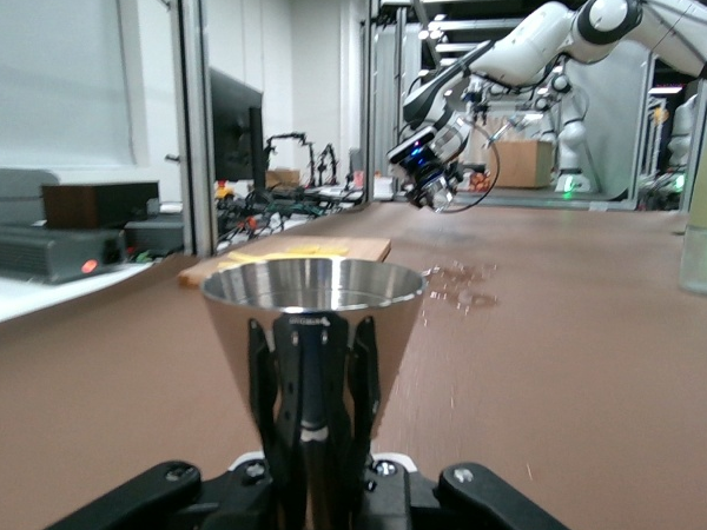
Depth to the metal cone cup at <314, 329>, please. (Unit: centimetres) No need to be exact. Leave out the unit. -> 9
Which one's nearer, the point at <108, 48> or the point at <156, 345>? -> point at <156, 345>
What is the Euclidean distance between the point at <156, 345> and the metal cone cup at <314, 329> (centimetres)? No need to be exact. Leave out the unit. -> 36
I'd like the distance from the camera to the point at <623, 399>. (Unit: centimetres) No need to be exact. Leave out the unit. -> 31
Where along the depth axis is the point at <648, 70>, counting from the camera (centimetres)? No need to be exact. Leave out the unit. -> 206
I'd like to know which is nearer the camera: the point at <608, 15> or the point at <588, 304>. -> point at <588, 304>
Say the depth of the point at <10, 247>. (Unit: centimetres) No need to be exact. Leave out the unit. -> 62
